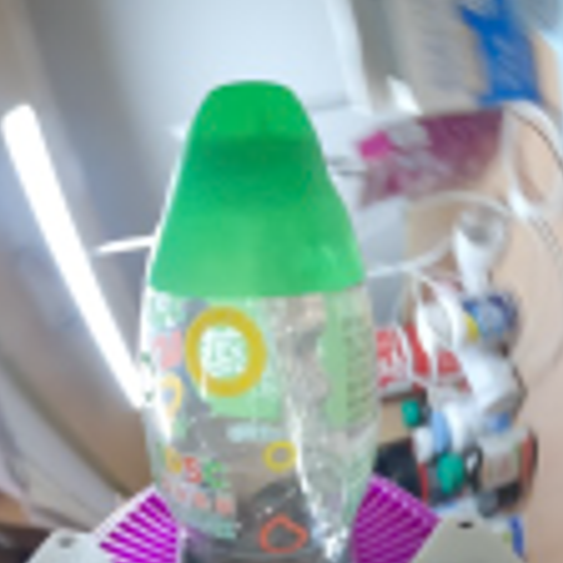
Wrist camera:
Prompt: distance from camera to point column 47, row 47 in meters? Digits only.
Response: 0.452

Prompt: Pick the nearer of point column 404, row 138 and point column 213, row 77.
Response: point column 404, row 138

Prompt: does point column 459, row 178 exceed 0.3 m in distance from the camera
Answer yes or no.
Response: yes

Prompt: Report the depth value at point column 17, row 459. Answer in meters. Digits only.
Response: 0.232

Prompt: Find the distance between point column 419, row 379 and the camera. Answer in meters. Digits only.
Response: 0.549

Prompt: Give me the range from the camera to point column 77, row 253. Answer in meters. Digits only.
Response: 0.333

